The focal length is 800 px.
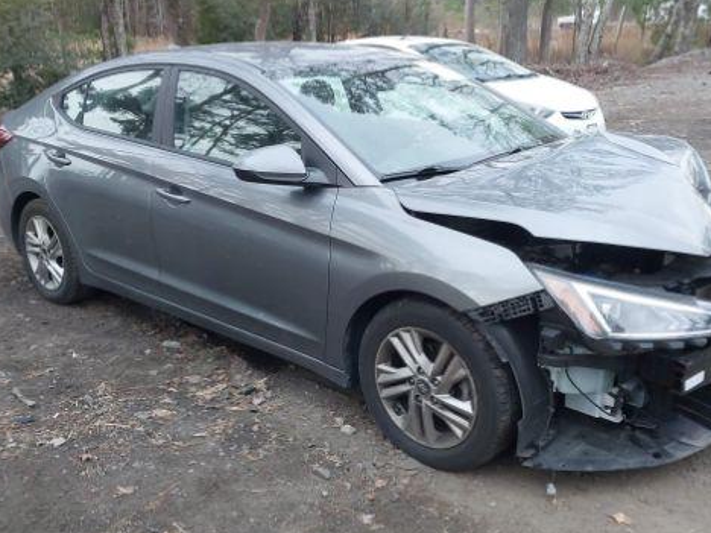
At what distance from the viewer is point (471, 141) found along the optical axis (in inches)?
162

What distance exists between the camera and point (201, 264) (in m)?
4.18

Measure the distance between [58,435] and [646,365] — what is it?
2.65 metres

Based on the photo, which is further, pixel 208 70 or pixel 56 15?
pixel 56 15

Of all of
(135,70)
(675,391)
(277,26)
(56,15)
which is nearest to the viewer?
(675,391)

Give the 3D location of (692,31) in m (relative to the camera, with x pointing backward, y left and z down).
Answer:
(-26.07, -10.70, -7.49)

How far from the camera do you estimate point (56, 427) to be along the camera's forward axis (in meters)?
3.84

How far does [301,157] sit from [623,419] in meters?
1.80

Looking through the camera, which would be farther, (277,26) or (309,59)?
(277,26)

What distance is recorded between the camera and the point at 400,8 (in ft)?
117

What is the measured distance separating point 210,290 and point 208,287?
0.02 m

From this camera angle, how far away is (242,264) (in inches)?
156

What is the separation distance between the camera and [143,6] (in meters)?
36.8

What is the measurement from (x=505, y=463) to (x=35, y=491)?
2.01 m

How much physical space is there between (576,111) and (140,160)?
6.12m

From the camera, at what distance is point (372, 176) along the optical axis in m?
3.57

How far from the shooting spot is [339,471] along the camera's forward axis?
3.46 meters

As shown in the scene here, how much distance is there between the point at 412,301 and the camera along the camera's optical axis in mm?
3341

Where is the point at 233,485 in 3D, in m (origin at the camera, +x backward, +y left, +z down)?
(-3.37, 0.52, 0.93)

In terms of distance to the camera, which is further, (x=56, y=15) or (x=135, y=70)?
(x=56, y=15)

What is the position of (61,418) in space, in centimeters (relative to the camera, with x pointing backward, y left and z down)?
(-393, 147, 76)

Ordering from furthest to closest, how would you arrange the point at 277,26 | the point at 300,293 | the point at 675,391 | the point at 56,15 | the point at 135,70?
the point at 277,26
the point at 56,15
the point at 135,70
the point at 300,293
the point at 675,391

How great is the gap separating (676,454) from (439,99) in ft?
7.22
